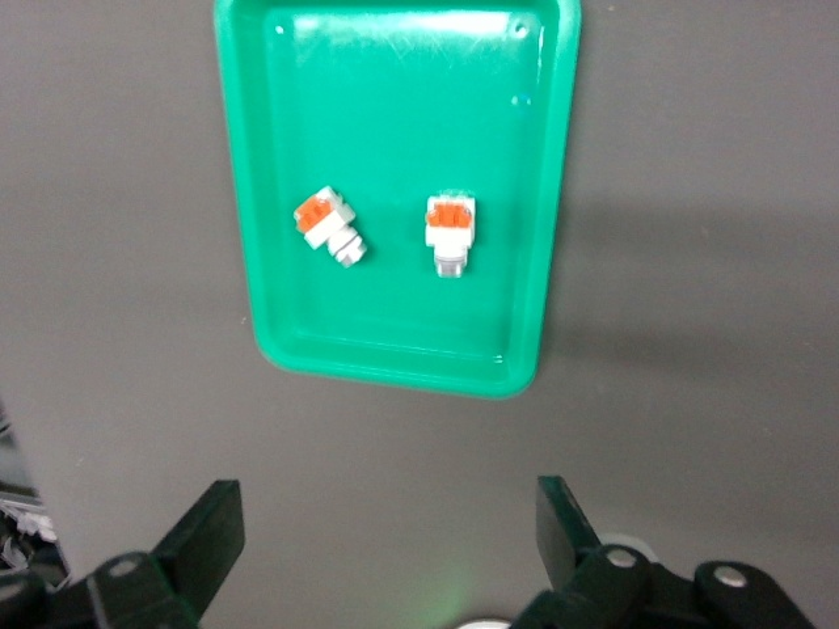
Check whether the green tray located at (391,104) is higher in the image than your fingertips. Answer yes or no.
Yes.
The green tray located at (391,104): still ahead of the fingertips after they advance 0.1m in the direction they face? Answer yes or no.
yes
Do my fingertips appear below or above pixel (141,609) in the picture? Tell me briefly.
The fingertips appear above pixel (141,609) in the picture.
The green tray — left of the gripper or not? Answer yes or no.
yes
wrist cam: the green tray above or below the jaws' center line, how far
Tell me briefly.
Looks like 0.212m up.
